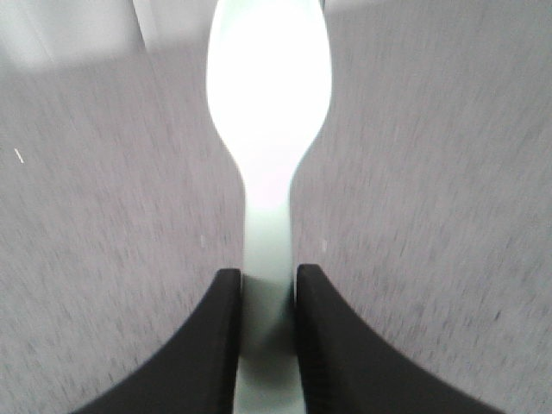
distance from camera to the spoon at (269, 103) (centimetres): 13.6
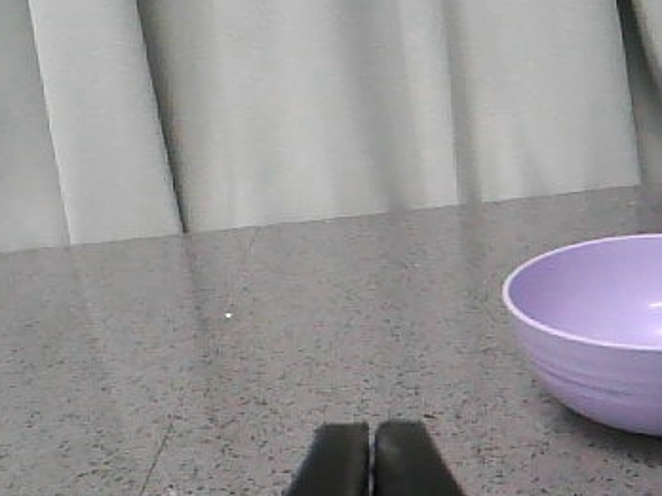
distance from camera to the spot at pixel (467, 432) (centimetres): 40.3
